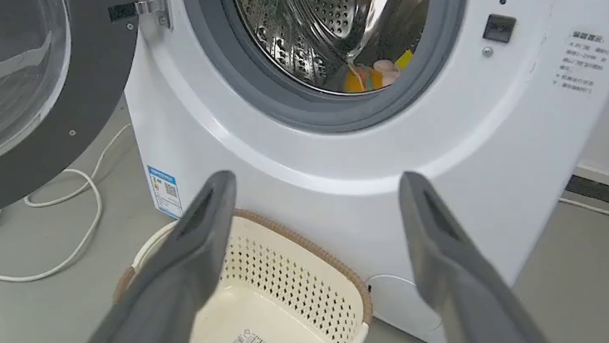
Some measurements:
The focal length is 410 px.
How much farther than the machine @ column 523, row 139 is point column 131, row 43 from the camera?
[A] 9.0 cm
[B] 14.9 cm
[B]
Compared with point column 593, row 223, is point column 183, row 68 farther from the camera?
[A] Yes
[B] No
[B]
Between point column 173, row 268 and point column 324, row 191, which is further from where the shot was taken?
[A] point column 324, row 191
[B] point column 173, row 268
[A]
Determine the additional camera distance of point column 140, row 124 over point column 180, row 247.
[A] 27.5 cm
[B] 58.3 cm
[B]
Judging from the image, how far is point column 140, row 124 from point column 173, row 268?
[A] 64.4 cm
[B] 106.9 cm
[A]
